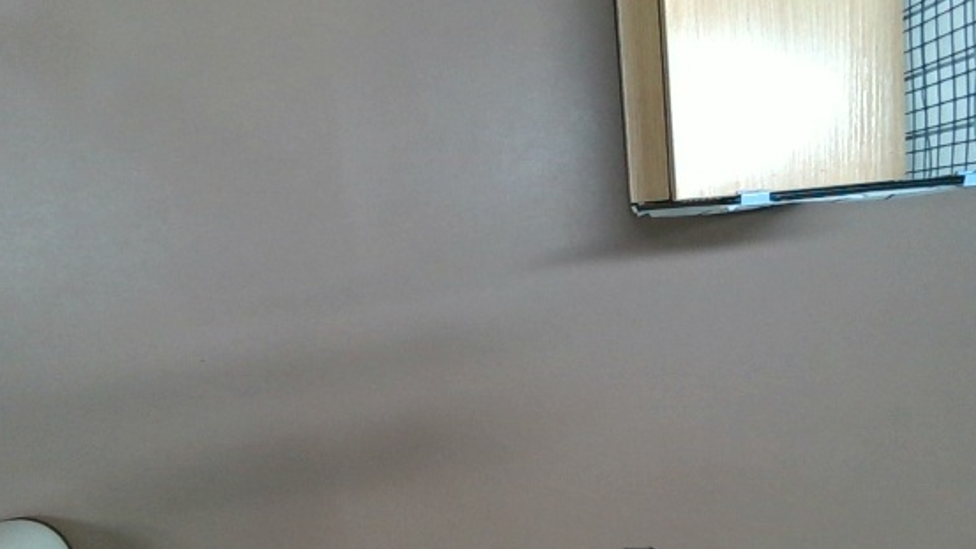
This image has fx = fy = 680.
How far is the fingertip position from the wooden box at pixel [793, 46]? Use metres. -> 0.433
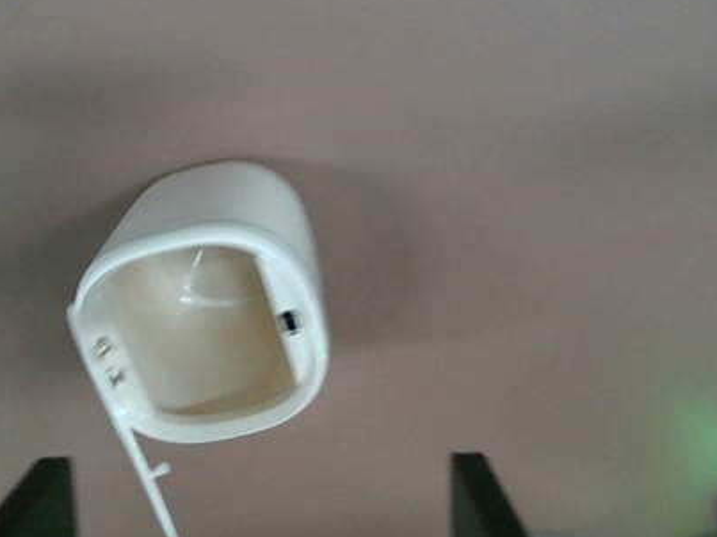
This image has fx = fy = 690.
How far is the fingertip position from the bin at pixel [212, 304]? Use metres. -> 0.319
